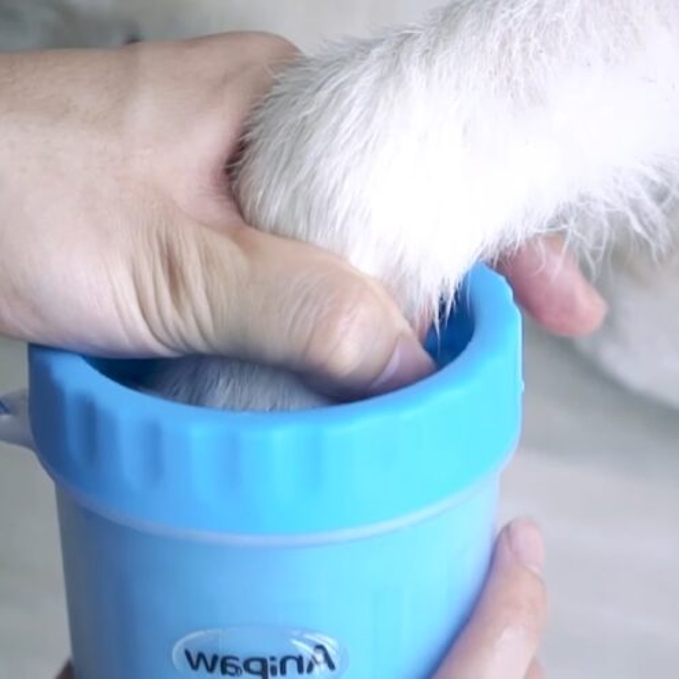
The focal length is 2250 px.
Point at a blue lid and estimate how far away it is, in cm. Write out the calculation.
Position in the image: (288, 447)
Edge pixels: (45, 464), (519, 414)
Apparent size = sqrt((519 - 45)^2 + (464 - 414)^2) = 477 px
True size: about 9.3 cm
Depth = focal length * true size / apparent size = 2250 * 9.3 / 477 = 43.9 cm
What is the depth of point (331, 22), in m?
0.628
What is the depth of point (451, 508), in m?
0.451
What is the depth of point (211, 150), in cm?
48.0
